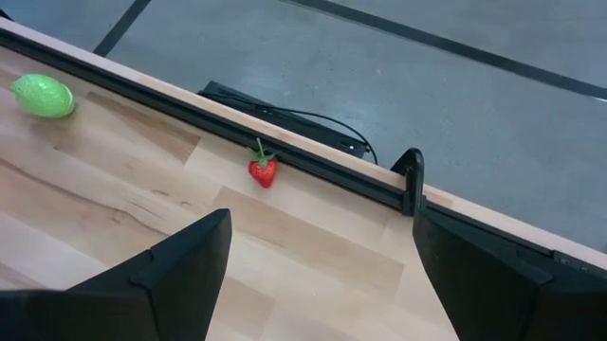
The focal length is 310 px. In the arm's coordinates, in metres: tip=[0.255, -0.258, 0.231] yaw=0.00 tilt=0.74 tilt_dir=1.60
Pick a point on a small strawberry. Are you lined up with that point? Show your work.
Small strawberry: pixel (264, 170)
Going straight down, the gripper lands at: (319, 270)
Error right in the image ~ -0.060 m
Error up in the image ~ 0.102 m
Image right, in the arm's axes = (cos(yaw), sin(yaw)) = (cos(0.00), sin(0.00)) = (1.000, 0.000)
Image up, in the arm's axes = (-sin(yaw), cos(yaw)) = (0.000, 1.000)
Move = error right * image right + error up * image up = -0.060 * (1.000, 0.000) + 0.102 * (0.000, 1.000) = (-0.060, 0.102) m
Goal = tip + move = (0.255, -0.258) + (-0.060, 0.102) = (0.195, -0.156) m
Distance to move = sqrt((-0.060)**2 + 0.102**2) = 0.118 m
Lined up (within 0.02 m)? 0.118 >= 0.02, so no
